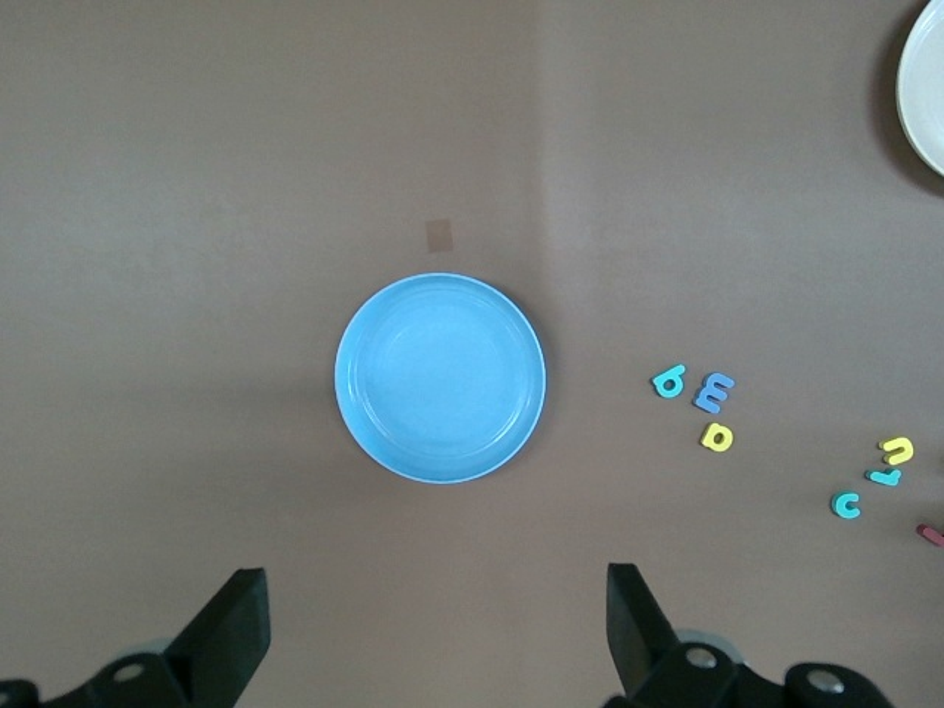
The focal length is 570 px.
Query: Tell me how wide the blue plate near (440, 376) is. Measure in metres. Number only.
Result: 0.196
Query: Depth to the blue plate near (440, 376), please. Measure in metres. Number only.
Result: 0.551
